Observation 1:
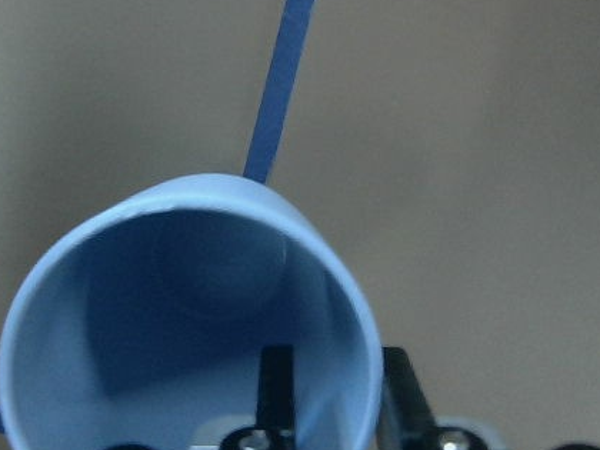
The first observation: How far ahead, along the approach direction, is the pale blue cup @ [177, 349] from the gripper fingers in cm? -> 5.7
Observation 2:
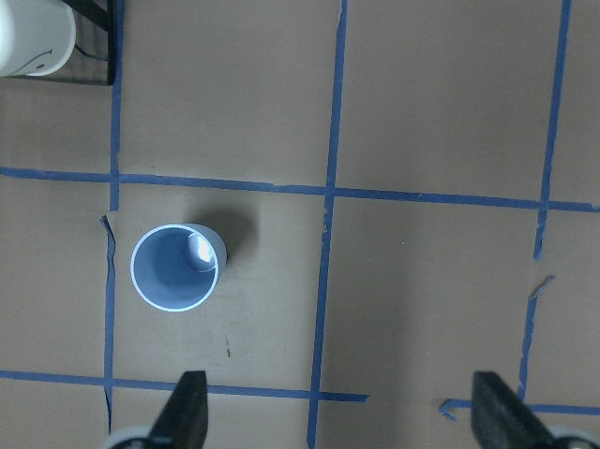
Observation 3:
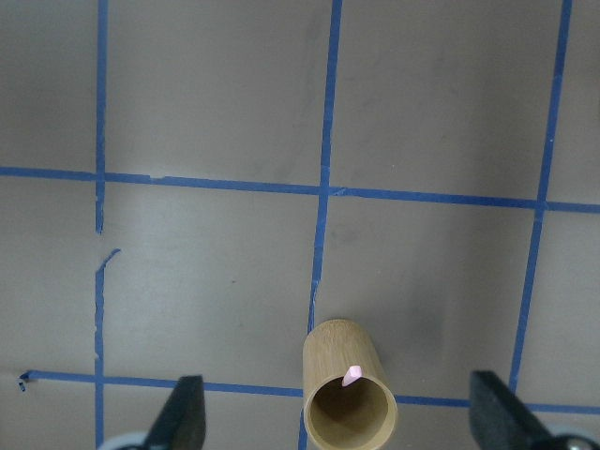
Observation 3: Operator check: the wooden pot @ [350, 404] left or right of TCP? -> right
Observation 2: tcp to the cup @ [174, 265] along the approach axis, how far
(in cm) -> 29.2
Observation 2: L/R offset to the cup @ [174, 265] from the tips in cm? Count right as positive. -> -14.7
